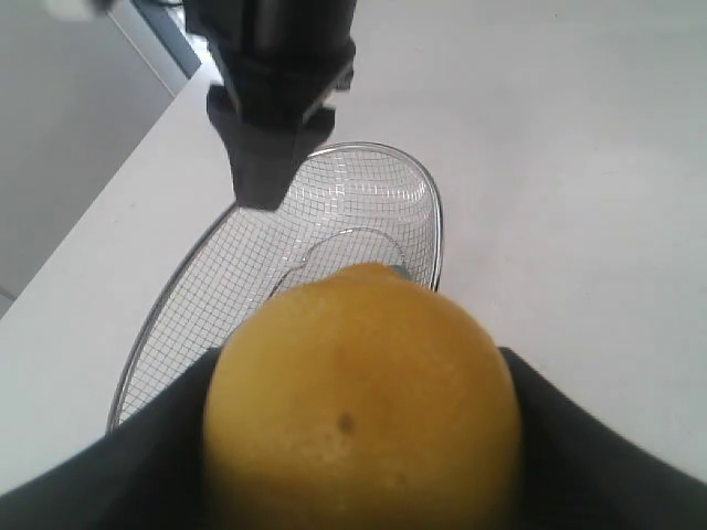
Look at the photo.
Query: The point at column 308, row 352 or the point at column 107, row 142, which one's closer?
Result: The point at column 308, row 352.
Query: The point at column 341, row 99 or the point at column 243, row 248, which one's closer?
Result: The point at column 243, row 248.
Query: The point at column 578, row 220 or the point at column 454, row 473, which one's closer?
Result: The point at column 454, row 473.
